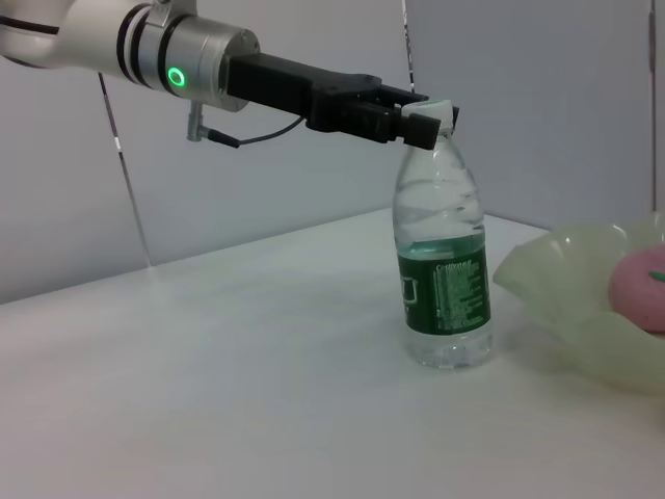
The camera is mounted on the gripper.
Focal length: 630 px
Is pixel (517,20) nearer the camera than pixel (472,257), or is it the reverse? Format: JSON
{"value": "pixel (472,257)"}
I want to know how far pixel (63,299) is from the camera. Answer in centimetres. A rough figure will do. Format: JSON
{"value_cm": 71}
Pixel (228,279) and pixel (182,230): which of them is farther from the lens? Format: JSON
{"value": "pixel (182,230)"}
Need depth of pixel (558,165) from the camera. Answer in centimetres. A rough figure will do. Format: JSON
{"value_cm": 66}
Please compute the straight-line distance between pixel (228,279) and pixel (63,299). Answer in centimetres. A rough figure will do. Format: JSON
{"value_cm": 19}
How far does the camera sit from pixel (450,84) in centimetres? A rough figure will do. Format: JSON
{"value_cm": 79}
